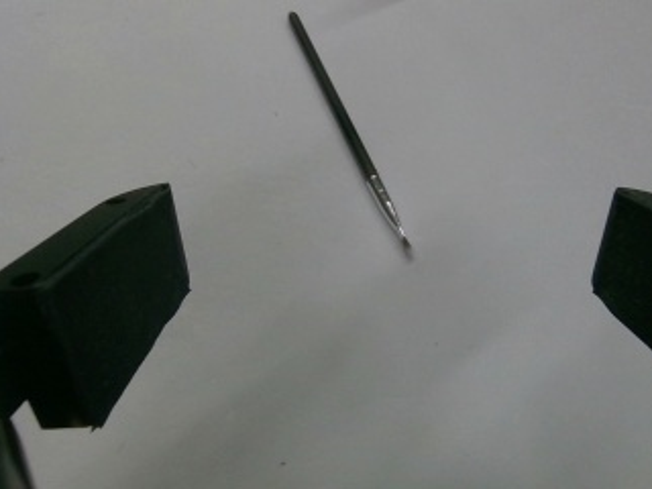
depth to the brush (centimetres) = 20
